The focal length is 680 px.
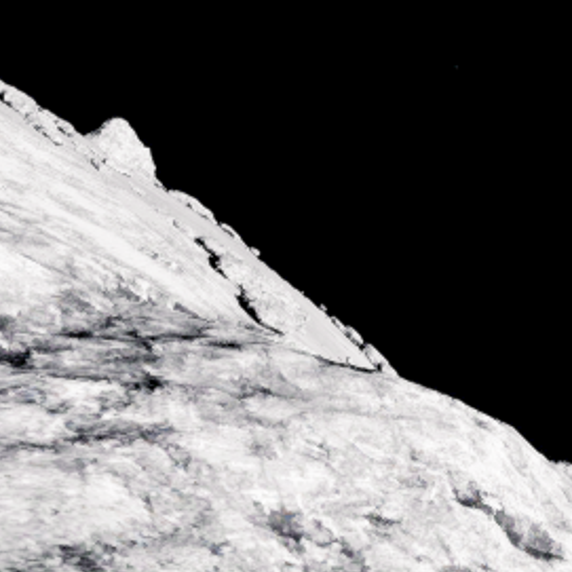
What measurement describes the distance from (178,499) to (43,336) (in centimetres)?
270

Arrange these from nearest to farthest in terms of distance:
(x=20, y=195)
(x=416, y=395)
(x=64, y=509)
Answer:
(x=64, y=509), (x=416, y=395), (x=20, y=195)

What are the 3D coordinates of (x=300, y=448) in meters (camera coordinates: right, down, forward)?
(0.15, 1.38, 5.59)

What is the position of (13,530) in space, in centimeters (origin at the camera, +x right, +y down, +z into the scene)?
(-136, 129, 369)

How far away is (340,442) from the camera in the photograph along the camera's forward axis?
587cm

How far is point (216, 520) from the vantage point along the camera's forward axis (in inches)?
180

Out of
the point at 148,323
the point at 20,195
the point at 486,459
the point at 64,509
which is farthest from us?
the point at 20,195

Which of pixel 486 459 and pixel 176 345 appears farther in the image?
pixel 176 345

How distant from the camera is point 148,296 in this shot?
10349mm

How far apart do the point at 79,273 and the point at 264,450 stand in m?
4.74

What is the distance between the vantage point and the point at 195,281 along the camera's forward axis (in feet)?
44.1

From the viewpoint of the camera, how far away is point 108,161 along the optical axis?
24.3m

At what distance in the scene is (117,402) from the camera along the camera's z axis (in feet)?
17.7

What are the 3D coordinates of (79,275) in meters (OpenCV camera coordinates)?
(-2.44, -0.03, 9.21)

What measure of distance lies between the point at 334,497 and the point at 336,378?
1.77 meters

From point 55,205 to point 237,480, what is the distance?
29.5 ft

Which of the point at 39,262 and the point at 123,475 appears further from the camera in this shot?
the point at 39,262

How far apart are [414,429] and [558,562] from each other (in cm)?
189

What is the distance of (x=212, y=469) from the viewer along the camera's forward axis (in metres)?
4.97

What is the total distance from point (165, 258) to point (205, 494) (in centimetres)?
883

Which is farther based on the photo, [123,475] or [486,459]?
[486,459]

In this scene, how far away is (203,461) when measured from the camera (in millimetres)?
5011

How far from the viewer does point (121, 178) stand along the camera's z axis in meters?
23.5
